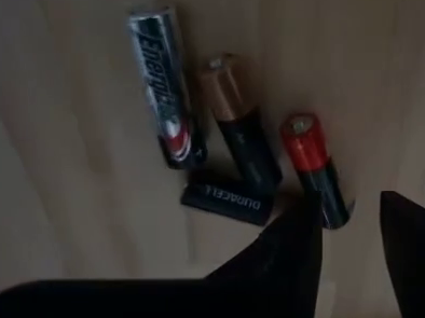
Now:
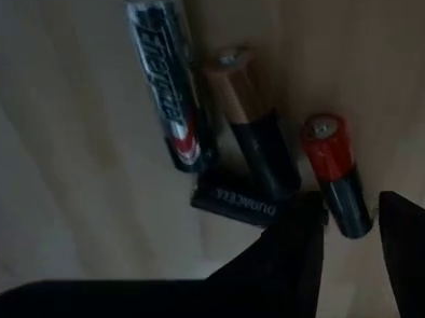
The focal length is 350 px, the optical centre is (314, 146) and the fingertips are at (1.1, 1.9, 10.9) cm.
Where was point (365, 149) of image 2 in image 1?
[338, 143]
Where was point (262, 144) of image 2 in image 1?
[247, 140]
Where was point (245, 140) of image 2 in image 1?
[231, 136]
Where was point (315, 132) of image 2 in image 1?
[293, 127]
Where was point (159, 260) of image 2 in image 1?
[146, 262]
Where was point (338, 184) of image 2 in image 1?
[316, 176]
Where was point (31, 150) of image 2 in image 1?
[23, 155]
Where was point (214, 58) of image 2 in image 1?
[203, 64]
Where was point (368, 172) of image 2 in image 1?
[342, 164]
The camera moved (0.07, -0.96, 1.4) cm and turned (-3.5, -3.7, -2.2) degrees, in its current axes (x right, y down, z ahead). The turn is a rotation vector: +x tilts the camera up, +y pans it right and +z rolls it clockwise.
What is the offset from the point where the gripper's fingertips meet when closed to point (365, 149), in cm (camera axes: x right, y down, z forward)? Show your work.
Match in image 1: (338, 143)
Lens distortion: small
With the camera's turn undone = (338, 143) rotated by (3.5, 3.7, 2.2) degrees = (361, 123)
Parallax in y = 123 - 149 = -26 px
Pixels from centre = 123 - 146 = -23 px
Depth = (focal length * move down - pixels from centre * move ahead) / parallax = (350 * (-0.96) - (-23) * 1.4) / (-26) = (-336 - (-32.2)) / (-26) = -303.8 / (-26) = 11.7 cm
Right of the camera = (x - centre x) * depth / focal length = (365 - 314) * 11.7 / 350 = 1.7 cm
Down from the camera = (y - centre y) * depth / focal length = (149 - 146) * 11.7 / 350 = 0.1 cm
Offset = (right, down, depth) - fingertips = (1.7, 0.1, 11.7) - (1.1, 1.9, 10.9) = (0.6, -1.8, 0.8) cm
Is that point where the fingertips would close? maybe
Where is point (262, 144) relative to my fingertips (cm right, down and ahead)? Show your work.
Match in image 1: (247, 140)
Lens distortion: small
With the camera's turn undone = (247, 140) rotated by (3.5, 3.7, 2.2) degrees = (271, 117)
Parallax in y = 117 - 144 = -27 px
Pixels from centre = 117 - 146 = -29 px
Depth = (focal length * move down - pixels from centre * move ahead) / parallax = (350 * (-0.96) - (-29) * 1.4) / (-27) = (-336 - (-40.6)) / (-27) = -295.4 / (-27) = 10.9 cm
Right of the camera = (x - centre x) * depth / focal length = (262 - 314) * 10.9 / 350 = -1.6 cm
Down from the camera = (y - centre y) * depth / focal length = (144 - 146) * 10.9 / 350 = -0.1 cm
Offset = (right, down, depth) - fingertips = (-1.6, -0.1, 10.9) - (1.1, 1.9, 10.9) = (-2.7, -2.0, 0.0) cm
Is that point where the fingertips would close? maybe
